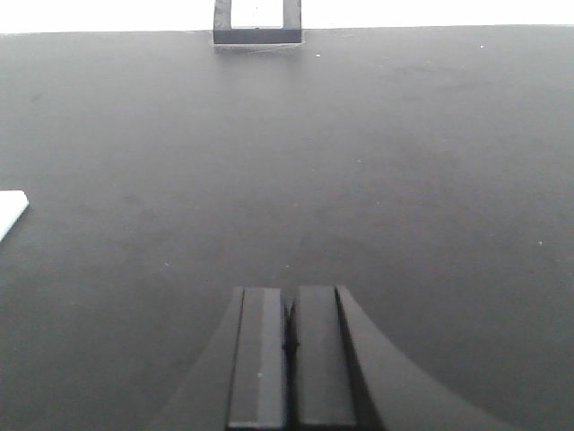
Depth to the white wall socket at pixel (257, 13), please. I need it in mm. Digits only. 732
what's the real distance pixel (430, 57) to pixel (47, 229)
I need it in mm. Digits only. 567
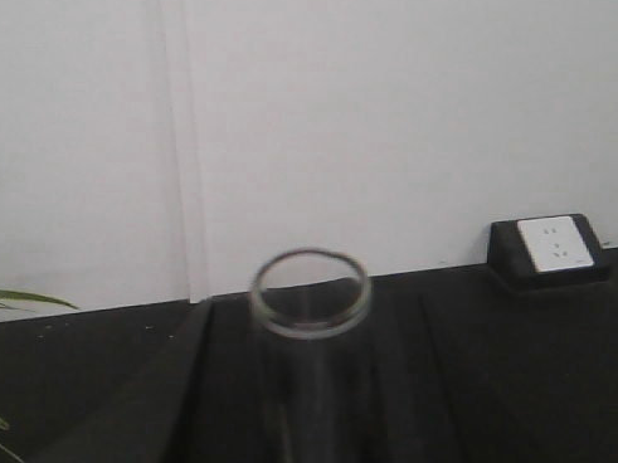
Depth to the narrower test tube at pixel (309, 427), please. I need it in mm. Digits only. 93
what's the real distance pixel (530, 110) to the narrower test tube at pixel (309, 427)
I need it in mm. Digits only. 844
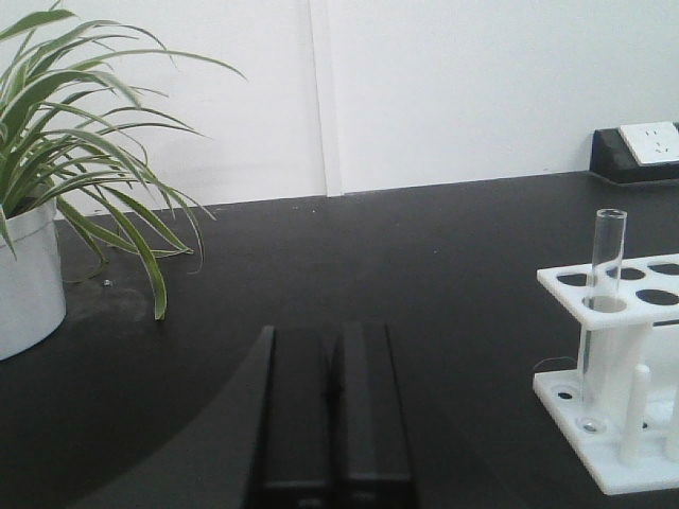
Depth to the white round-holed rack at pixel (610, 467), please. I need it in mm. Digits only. 308
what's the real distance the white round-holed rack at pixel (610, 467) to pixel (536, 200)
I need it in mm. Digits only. 508
